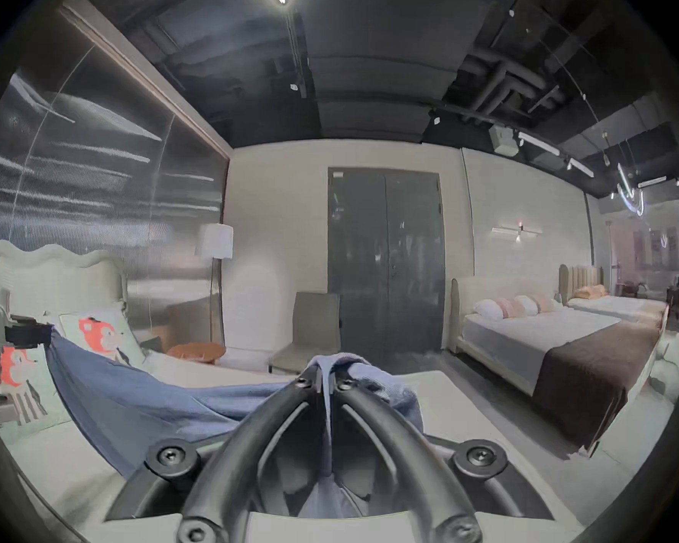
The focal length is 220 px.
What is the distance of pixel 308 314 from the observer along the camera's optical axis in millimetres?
1662

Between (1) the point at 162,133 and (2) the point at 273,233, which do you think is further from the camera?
(2) the point at 273,233

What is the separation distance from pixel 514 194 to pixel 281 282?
358.7 centimetres

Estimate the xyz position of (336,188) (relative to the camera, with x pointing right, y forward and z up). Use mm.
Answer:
(-37, 2519, 1014)

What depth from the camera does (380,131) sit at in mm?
2354

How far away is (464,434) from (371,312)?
80.19 inches

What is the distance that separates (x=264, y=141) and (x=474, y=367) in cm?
378.9

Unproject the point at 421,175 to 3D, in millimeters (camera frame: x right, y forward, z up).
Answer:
(1070, 2523, 1250)

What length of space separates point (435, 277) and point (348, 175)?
65.15 inches

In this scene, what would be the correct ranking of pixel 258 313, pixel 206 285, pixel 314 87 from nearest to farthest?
pixel 314 87 < pixel 206 285 < pixel 258 313

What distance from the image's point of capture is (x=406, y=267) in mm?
2516

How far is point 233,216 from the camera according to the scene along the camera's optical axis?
249.9 cm

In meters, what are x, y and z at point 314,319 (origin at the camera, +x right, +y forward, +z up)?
(-0.194, 1.642, -0.370)

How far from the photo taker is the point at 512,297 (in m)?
2.109

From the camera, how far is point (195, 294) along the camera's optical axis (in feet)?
6.508

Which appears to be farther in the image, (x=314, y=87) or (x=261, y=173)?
(x=261, y=173)

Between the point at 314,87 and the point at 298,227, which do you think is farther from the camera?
the point at 298,227

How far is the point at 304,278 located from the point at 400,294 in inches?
45.32

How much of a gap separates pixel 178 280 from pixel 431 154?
3.372m

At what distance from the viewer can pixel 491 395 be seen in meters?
1.323

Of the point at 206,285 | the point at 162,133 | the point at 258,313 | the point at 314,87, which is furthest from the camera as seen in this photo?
the point at 258,313

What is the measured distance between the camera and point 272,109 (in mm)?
2525

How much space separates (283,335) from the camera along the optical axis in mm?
2460
